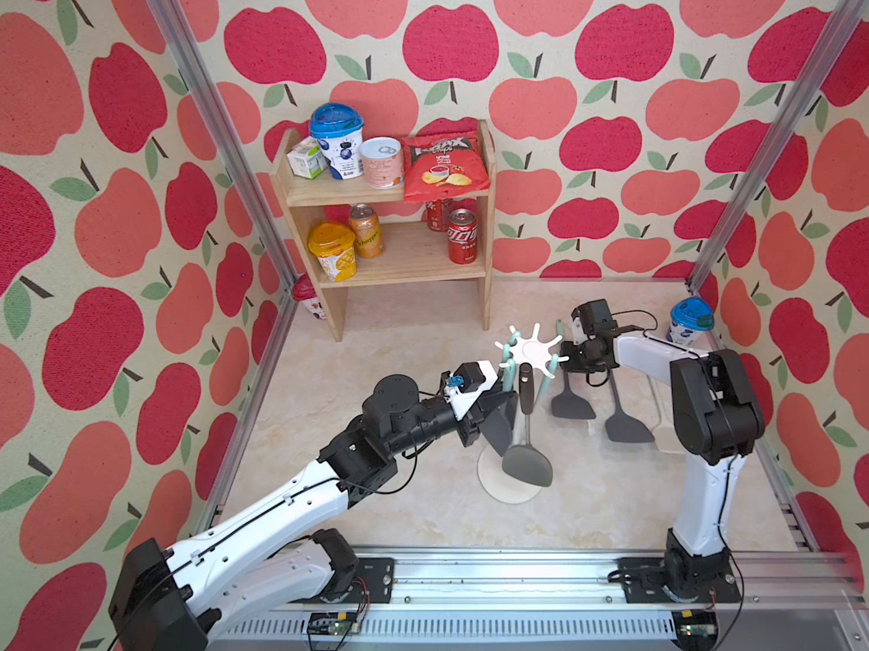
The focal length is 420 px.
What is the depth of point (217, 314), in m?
0.918
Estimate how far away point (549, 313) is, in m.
1.167
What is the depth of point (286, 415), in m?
0.966
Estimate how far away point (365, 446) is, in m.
0.564
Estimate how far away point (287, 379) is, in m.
1.035
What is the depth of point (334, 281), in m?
0.932
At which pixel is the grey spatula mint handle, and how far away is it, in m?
(621, 428), 0.925 m
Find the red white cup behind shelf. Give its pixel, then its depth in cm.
(304, 291), 107.0 cm
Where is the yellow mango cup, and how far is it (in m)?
(337, 259), 0.884 m
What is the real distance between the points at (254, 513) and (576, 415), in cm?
65.3
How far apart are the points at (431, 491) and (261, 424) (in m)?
0.420
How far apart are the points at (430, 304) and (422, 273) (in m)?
0.231
